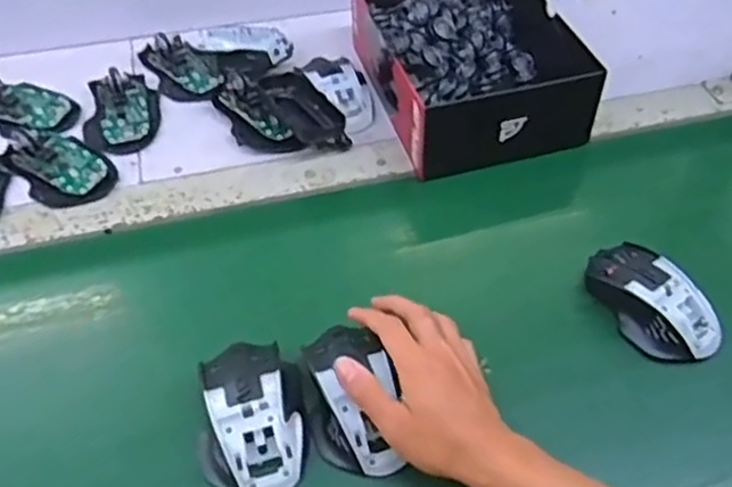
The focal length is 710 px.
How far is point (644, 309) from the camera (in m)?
0.557
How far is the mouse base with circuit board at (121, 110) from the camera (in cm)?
72.5
